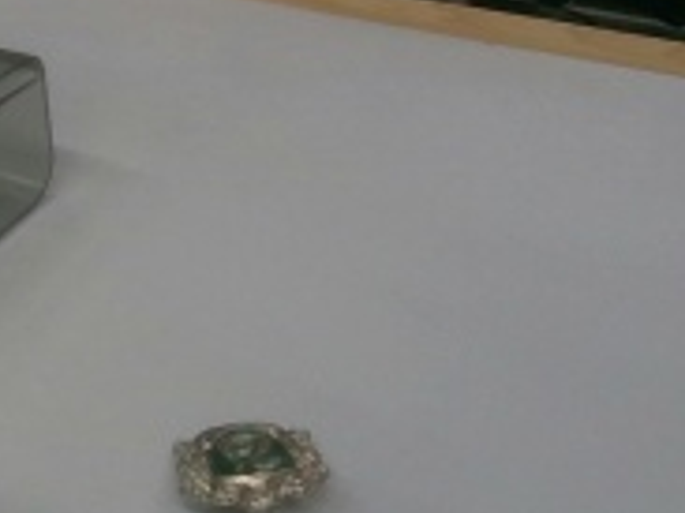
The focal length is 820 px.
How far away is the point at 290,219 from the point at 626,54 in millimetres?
259

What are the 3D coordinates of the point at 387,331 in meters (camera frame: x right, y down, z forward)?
(0.012, 0.022, 0.239)

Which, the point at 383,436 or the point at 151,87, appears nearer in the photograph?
the point at 383,436

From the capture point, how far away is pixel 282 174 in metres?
0.30

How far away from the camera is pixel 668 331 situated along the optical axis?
0.25 metres

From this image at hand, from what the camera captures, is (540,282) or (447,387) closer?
(447,387)

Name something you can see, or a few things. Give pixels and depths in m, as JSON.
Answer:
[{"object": "brooch", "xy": [248, 469], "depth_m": 0.180}]

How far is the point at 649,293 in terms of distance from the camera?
266mm

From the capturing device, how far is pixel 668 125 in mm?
356

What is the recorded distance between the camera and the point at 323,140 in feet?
1.06

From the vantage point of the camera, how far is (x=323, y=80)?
0.37 meters

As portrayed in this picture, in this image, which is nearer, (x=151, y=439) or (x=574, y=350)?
(x=151, y=439)

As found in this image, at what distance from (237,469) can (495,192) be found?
0.531 feet

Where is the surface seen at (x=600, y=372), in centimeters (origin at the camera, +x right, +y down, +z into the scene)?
(7.0, 3.2, 23.6)

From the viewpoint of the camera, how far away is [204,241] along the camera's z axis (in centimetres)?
26.5

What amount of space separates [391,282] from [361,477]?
7.6 cm

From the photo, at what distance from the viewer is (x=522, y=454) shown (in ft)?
0.69

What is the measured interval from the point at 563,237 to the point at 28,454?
0.607 ft
